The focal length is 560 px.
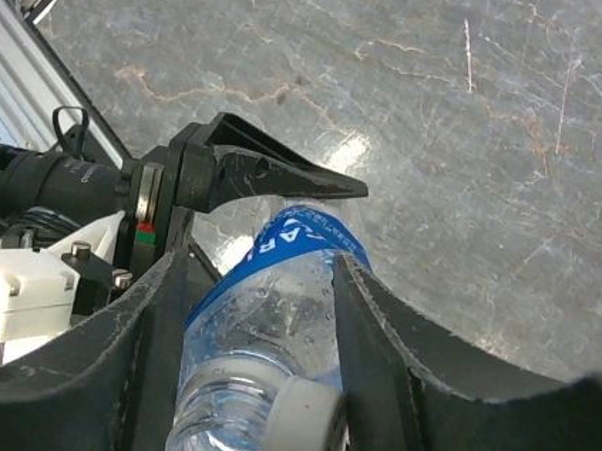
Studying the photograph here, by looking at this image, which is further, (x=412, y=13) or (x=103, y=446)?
(x=412, y=13)

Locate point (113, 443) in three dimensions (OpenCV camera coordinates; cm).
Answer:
(-2.2, 2.6, 6.6)

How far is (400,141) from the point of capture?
516 mm

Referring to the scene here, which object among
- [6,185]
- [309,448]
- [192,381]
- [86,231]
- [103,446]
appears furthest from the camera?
[6,185]

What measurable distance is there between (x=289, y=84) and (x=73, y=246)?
425 mm

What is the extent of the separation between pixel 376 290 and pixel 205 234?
0.46 metres

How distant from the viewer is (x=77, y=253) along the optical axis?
0.14 metres

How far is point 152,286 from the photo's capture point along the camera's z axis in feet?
0.37

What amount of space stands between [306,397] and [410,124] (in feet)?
1.41

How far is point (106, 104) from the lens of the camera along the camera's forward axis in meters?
0.59

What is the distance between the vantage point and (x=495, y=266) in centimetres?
49.6

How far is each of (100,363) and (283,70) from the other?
0.50 meters

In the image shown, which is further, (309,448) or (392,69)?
(392,69)

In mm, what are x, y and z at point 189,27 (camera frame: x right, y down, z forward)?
(-117, -209, 568)

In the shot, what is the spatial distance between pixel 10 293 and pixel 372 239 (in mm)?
424

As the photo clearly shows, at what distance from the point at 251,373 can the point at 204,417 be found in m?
0.01

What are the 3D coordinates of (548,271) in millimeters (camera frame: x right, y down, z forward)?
(209, 38, 486)

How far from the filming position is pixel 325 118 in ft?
1.75

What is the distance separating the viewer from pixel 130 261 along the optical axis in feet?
0.62

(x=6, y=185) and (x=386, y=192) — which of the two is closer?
(x=6, y=185)

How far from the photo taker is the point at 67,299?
0.423 ft

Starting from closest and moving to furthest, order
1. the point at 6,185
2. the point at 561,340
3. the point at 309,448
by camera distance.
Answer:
the point at 309,448
the point at 6,185
the point at 561,340

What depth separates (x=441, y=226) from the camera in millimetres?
507
